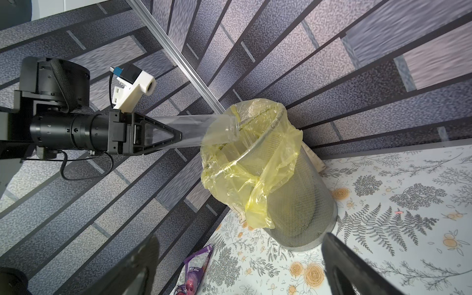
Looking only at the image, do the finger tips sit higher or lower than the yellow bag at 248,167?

lower

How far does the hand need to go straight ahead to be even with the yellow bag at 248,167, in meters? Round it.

0.18

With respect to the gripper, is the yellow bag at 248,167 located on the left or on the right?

right

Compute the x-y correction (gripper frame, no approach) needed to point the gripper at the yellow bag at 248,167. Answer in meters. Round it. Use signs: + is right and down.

0.02, 0.07

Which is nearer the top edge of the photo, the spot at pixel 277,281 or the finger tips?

the finger tips

